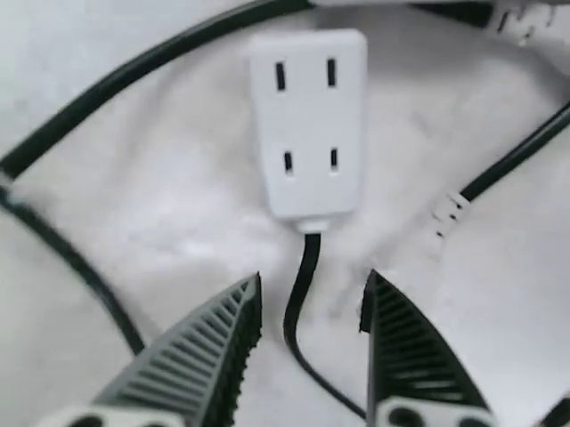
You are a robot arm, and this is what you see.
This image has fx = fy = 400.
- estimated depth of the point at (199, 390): 0.086 metres
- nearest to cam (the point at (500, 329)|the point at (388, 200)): the point at (388, 200)
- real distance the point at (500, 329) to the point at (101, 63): 0.160 metres
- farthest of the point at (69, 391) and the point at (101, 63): the point at (69, 391)
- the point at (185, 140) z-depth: 0.111 metres
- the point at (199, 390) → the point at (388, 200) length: 0.075 metres
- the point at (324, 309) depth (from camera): 0.143 metres
